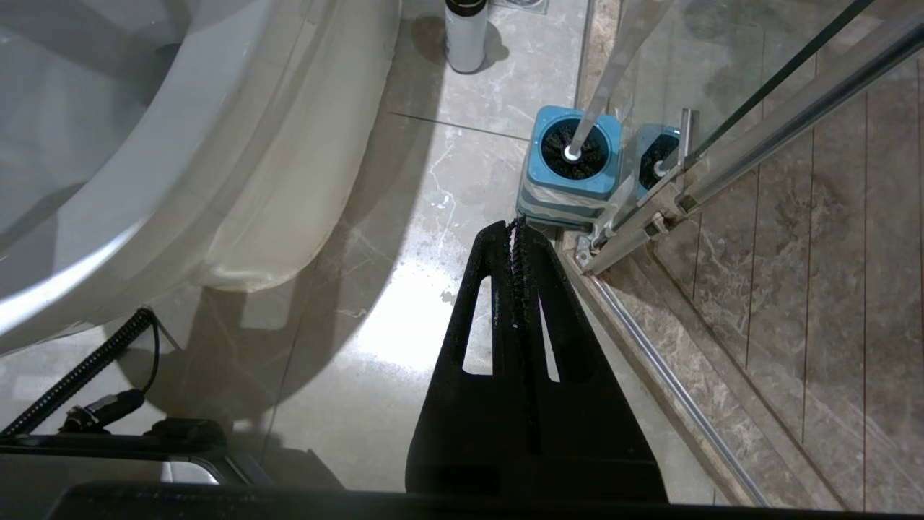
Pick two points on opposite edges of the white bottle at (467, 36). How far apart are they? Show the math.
Actual size ≈ 5.5 cm
Opposite edges: (446, 36), (485, 36)
Size in pixels = 485 - 446 = 39 px
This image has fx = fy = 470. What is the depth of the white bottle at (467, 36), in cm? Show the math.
Distance = focal length · actual size / size in pixels = 470 · 5.5 / 39 = 66.3 cm
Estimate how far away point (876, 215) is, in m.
0.670
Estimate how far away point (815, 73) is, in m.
0.224
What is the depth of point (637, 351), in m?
0.601
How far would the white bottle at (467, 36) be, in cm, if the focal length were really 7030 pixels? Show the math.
Distance = focal length · actual size / size in pixels = 7030 · 5.5 / 39 = 991.4 cm
